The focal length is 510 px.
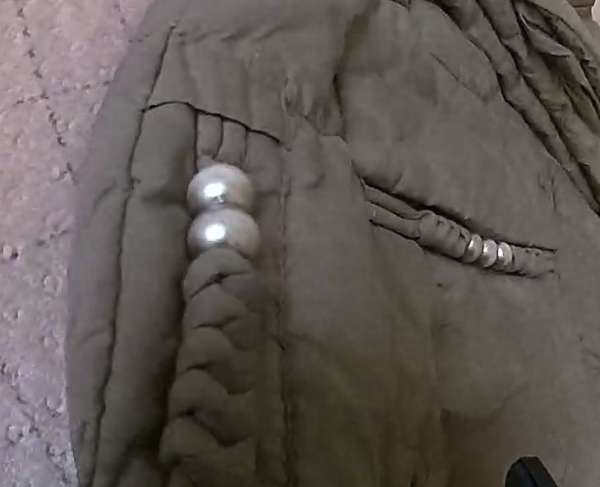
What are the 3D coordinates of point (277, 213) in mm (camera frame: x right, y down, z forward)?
(-5, -7, 110)

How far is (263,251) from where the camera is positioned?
0.336 feet

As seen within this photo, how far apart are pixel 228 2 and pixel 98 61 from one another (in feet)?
0.139

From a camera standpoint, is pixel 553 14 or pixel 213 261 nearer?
pixel 213 261

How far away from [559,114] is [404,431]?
1.052 feet

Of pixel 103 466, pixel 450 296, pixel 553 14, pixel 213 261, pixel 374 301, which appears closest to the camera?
pixel 103 466

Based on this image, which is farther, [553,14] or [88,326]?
[553,14]

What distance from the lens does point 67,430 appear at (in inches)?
3.76

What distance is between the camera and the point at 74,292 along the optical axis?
8.2 cm

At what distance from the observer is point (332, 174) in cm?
12.8

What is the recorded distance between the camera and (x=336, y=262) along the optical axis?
116 mm

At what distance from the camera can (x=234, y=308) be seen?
0.088 meters

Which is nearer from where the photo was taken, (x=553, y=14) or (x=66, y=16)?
(x=66, y=16)

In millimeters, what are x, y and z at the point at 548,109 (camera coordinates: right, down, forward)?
(186, -111, 348)

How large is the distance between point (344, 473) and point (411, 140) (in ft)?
0.382

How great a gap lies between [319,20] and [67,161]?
8.5 centimetres

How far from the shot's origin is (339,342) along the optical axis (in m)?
0.109

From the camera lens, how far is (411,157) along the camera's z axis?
16.7 cm

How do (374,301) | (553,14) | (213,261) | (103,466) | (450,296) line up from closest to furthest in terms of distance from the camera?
(103,466)
(213,261)
(374,301)
(450,296)
(553,14)

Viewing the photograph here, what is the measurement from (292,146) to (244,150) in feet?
0.055

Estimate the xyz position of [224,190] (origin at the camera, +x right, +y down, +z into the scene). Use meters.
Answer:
(-0.014, -0.010, 0.096)

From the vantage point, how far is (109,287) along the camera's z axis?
0.082 m
